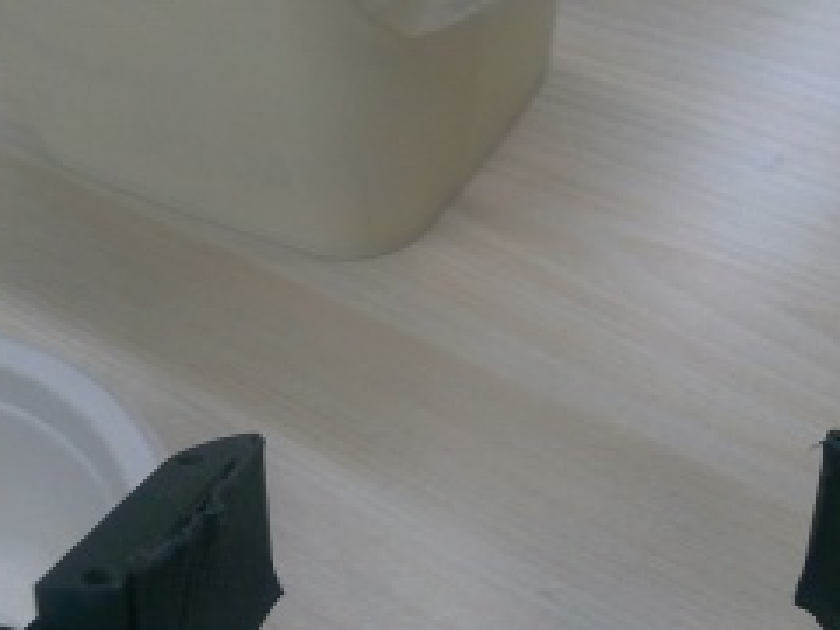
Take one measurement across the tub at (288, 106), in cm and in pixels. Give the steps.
Actual size ≈ 14.8 cm
Opposite edges: (36, 129), (509, 129)
Size in pixels = 509 - 36 = 473 px
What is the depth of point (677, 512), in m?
0.176
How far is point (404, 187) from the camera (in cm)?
20.9
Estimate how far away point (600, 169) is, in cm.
24.9
